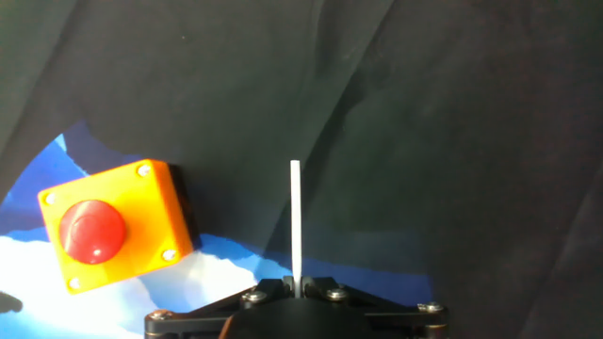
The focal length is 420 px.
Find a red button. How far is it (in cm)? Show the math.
Position in the image: (92, 224)
Opposite edges: (59, 232), (125, 232)
Span in the image = 125 - 59 = 66 px
Real span: about 3.9 cm
Distance = focal length * real span / span in the image = 420 * 3.9 / 66 = 24.8 cm
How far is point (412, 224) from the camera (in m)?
0.339
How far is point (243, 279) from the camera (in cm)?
33.7
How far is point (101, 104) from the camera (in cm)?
34.5
